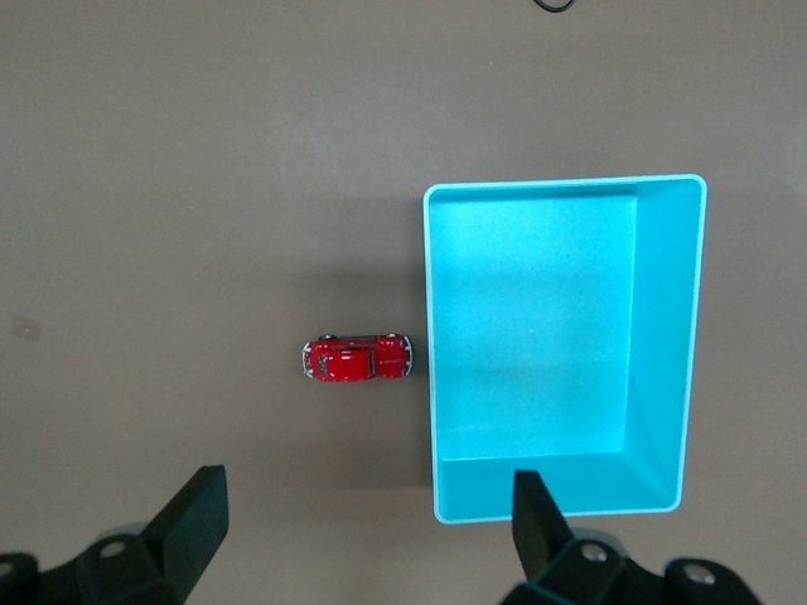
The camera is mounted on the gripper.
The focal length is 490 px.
Query: Which side edge, right or left, would the box seen at column 662, row 378 leave the frame through if it took the shortest horizontal path out?
A. left B. right
Result: B. right
Query: For someone being photographed and looking back at this camera, is the box seen at column 662, row 378 on their left or right?
A. left B. right
Result: A. left
